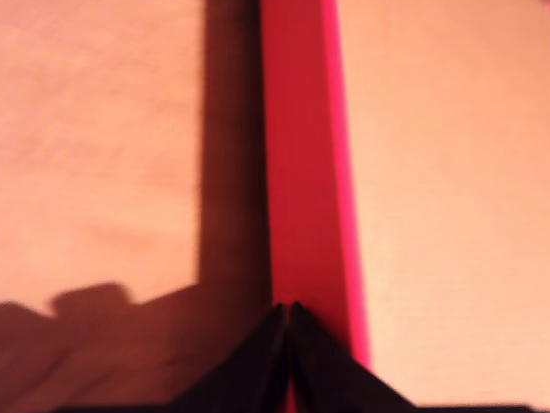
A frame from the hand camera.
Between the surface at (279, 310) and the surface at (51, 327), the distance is 67 mm.
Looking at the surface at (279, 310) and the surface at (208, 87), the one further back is the surface at (208, 87).
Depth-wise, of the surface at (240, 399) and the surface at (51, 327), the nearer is the surface at (240, 399).
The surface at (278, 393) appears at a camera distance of 103 mm.
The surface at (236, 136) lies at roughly 212 mm from the camera.
